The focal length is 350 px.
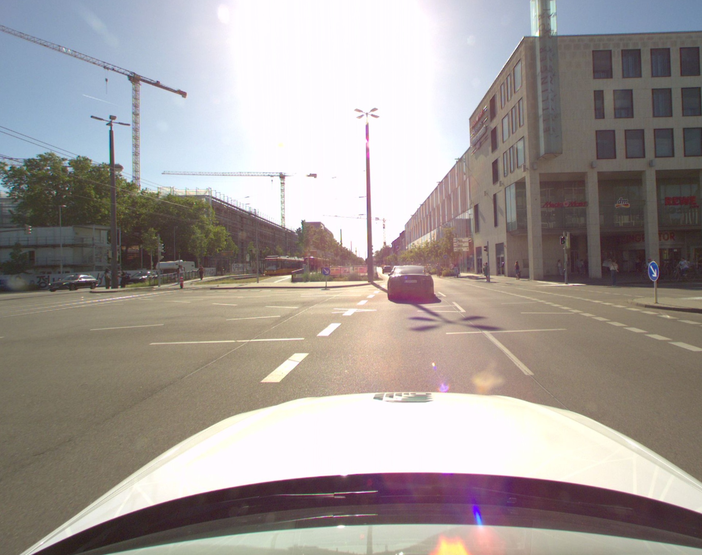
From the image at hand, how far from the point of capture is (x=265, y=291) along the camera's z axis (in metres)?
23.1

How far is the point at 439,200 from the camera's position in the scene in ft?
226

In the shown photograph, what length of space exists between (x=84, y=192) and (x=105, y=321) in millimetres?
64917

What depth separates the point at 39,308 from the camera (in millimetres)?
16570

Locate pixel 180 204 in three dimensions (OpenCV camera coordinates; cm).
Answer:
(-3374, -1479, 7680)

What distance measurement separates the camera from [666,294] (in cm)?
1248

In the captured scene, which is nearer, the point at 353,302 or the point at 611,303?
the point at 611,303

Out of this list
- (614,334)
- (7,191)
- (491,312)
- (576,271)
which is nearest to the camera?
(614,334)

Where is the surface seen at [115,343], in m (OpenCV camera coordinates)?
(-4.66, 1.28, 7.97)

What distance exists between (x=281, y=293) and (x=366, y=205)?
13.7m

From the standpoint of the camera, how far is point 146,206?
3007 inches

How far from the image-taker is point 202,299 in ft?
59.1

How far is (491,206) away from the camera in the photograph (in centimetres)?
3831

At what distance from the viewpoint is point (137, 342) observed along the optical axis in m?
7.91

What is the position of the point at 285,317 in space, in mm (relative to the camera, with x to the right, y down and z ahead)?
(-1781, 1114, 10583)

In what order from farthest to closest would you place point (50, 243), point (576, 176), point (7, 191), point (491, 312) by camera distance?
point (7, 191), point (50, 243), point (576, 176), point (491, 312)

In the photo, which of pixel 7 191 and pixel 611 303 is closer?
pixel 611 303

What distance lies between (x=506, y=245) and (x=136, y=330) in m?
33.0

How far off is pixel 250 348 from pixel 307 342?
103cm

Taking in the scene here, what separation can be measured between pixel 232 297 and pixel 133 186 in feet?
238

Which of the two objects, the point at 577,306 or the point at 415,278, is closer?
the point at 577,306

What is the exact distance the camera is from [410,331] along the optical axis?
7.69m

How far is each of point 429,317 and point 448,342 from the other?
9.56 ft
